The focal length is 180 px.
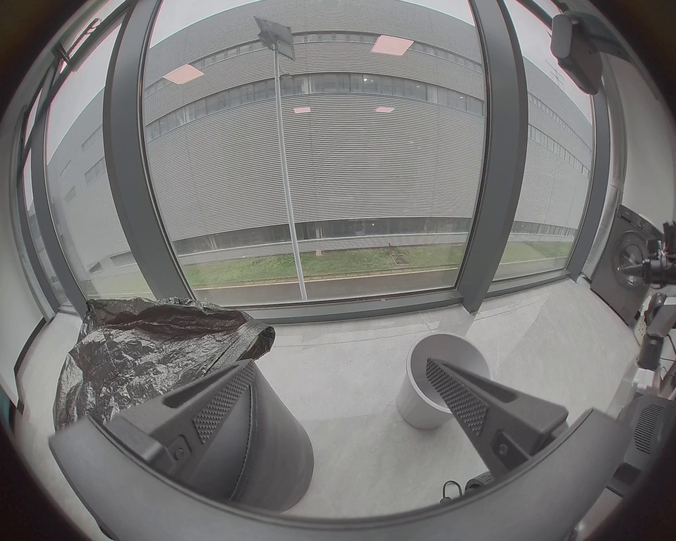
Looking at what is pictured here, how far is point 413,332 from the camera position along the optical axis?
726 mm

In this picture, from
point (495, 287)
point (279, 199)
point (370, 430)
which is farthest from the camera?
point (495, 287)

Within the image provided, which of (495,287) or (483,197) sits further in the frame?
(495,287)

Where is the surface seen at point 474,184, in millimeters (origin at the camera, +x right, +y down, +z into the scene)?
(602, -378, 649)

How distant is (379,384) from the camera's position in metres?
0.556

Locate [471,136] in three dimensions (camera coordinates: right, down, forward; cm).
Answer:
(55.2, -55.1, 54.3)

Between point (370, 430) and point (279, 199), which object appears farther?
point (279, 199)

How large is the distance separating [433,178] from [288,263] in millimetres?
681

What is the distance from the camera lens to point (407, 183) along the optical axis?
631 millimetres

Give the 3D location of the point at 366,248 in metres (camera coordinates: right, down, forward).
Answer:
(0.117, -0.087, 0.749)

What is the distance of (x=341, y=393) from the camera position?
53.6 centimetres

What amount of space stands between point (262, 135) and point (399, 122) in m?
0.468

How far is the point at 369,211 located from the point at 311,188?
231 millimetres

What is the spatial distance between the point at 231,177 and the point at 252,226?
0.191 m

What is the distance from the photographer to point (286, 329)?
767mm

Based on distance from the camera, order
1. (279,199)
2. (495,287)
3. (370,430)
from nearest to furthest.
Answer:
(370,430), (279,199), (495,287)

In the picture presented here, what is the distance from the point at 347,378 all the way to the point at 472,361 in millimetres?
404

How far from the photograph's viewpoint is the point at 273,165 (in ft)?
1.783

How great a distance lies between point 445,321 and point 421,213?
49.7 cm

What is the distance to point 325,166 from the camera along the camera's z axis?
0.570 m

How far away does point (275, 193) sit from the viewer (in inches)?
23.29

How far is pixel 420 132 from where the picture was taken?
0.533 meters

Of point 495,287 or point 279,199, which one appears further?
point 495,287
